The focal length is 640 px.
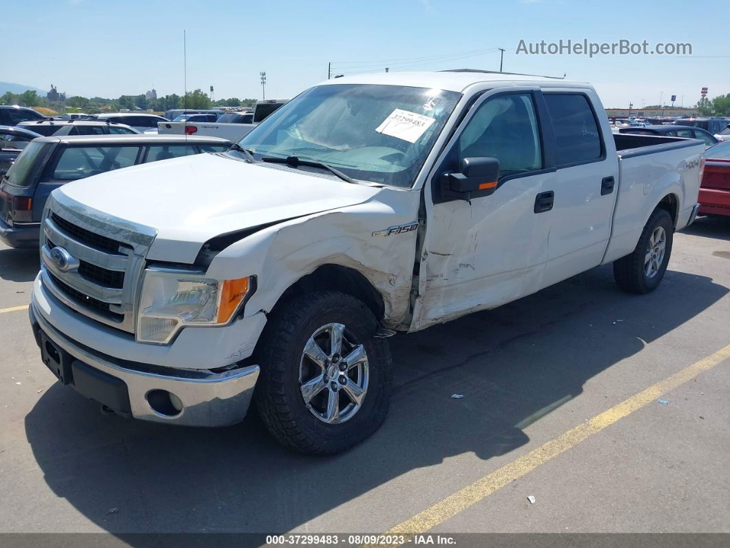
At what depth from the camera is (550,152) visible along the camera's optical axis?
4.85 metres

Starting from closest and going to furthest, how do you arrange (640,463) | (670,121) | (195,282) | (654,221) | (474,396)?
1. (195,282)
2. (640,463)
3. (474,396)
4. (654,221)
5. (670,121)

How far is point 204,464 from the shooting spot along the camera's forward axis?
3514mm

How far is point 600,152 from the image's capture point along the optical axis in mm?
5457

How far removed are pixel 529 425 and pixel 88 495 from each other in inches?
101

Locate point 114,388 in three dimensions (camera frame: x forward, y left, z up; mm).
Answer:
(3062, 1189, -543)

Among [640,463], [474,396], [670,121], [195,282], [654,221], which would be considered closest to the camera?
[195,282]

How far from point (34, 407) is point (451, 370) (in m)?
2.83

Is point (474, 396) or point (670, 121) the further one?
point (670, 121)

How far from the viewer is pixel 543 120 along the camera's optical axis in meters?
4.88

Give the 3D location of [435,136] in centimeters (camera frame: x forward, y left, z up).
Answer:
(400, -44, 85)

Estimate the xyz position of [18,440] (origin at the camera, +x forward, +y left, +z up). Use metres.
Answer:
(3.65, 1.96, -0.94)

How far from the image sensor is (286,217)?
3.23 m

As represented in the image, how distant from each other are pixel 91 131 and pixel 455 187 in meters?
11.0

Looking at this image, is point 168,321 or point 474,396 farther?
point 474,396

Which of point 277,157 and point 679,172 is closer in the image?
point 277,157

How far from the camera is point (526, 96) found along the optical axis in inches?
188

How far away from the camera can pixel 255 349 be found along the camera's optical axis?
3271mm

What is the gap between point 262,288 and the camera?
310 cm

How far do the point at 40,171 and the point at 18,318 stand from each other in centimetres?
226

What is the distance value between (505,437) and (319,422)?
1172 millimetres

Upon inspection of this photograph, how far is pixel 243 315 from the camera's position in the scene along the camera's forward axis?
304 centimetres

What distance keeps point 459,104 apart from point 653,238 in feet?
11.6
